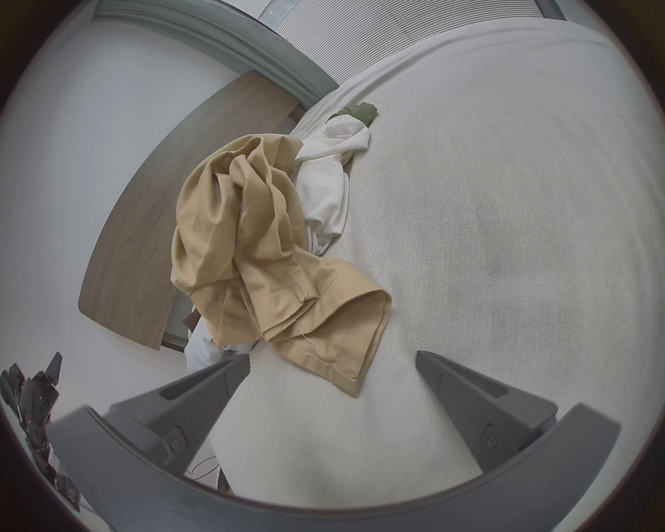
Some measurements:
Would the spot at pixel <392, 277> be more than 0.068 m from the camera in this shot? yes
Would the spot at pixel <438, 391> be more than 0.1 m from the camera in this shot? no
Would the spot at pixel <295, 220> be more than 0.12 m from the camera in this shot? yes
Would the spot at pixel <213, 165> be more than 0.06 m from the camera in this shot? yes
